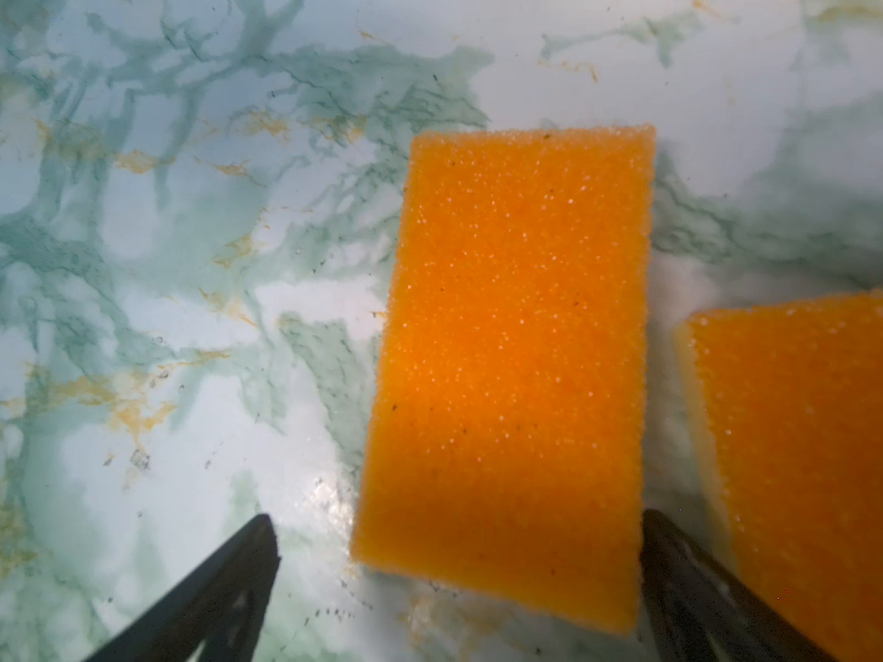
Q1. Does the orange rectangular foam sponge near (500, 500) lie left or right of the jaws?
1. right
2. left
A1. 1

